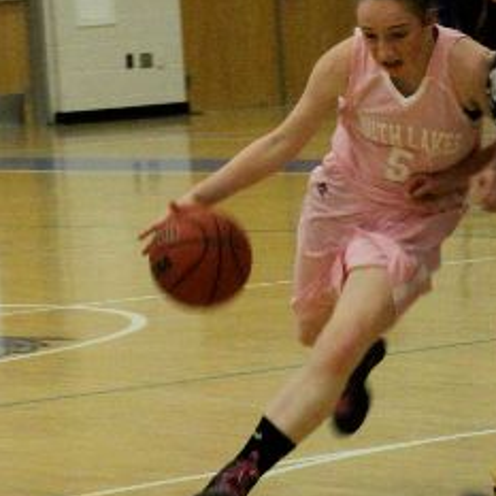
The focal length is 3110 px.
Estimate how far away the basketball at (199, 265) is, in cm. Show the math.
Opposite edges: (146, 255), (252, 255)
Real size ~ 25.2 cm
Apparent size = 252 - 146 = 106 px
Distance from the camera = focal length * real size / apparent size = 3110 * 25.2 / 106 = 739.4 cm
